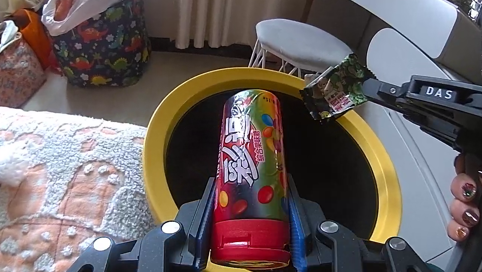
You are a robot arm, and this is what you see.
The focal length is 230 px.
From the camera, how far is the red candy tube at column 252, row 161? Reply in plain English. -> 0.10 metres or so.
How wide does the hand have to open to take the green wrapper at column 337, row 94? Reply in plain English. -> Close to 0.05 metres.
